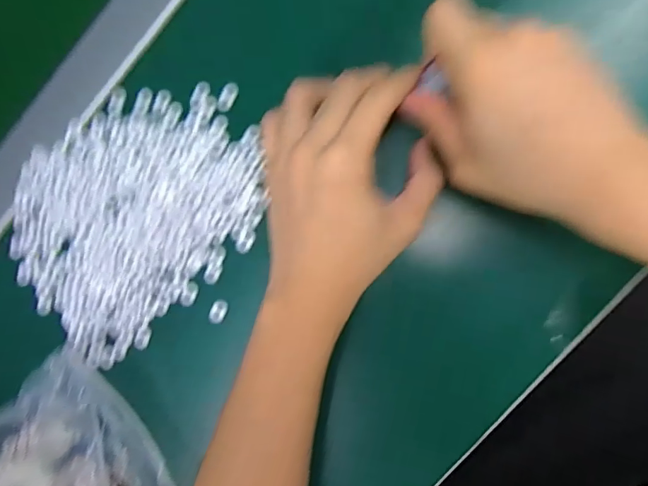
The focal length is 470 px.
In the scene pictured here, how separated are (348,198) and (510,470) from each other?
1.157ft

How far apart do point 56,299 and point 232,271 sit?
0.438ft

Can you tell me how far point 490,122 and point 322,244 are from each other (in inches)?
4.17

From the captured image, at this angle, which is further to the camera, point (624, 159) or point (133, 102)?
point (133, 102)

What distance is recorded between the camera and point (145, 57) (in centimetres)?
33.4

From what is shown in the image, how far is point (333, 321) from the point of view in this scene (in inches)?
10.91

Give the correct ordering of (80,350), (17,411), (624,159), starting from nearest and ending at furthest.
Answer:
1. (624,159)
2. (17,411)
3. (80,350)

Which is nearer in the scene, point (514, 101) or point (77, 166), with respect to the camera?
point (514, 101)

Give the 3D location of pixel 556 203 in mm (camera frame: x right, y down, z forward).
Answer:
(119, -20, 240)

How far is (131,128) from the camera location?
336 mm

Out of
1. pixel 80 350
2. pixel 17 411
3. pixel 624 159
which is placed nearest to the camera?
pixel 624 159

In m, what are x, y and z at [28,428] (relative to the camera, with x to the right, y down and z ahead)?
(-0.196, 0.124, 0.310)

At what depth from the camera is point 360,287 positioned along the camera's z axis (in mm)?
279

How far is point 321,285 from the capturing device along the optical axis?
26.5cm

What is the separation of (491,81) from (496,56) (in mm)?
11

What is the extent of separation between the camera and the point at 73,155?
0.344 metres

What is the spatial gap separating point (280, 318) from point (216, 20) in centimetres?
20.8

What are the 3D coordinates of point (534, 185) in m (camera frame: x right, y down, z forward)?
(0.108, -0.029, 0.240)

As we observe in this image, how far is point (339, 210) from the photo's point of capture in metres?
0.256

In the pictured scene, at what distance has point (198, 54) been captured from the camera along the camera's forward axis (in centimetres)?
33.0

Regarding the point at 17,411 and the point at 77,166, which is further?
the point at 77,166

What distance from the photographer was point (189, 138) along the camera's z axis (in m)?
0.331

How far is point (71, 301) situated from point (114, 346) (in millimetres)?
45
